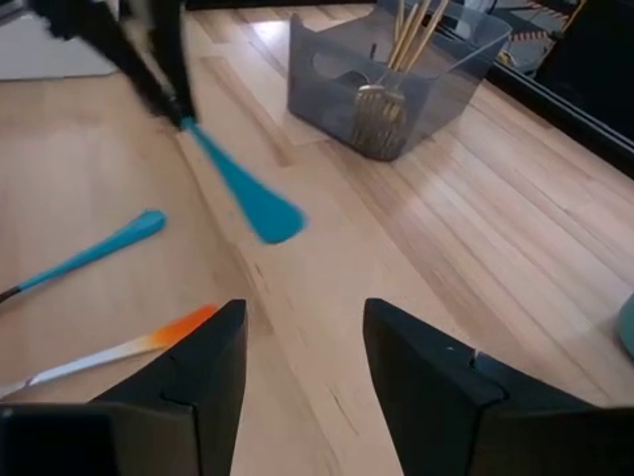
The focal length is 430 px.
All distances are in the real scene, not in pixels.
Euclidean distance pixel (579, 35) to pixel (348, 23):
211 cm
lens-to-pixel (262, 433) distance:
20 cm
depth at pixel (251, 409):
21 cm
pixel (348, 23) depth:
43 cm
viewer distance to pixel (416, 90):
33 cm
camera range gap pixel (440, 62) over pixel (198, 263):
21 cm
